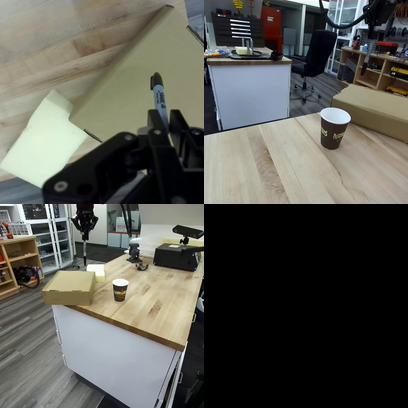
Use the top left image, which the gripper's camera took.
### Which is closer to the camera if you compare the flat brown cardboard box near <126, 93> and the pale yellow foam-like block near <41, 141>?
flat brown cardboard box

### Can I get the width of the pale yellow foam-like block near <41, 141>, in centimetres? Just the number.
13

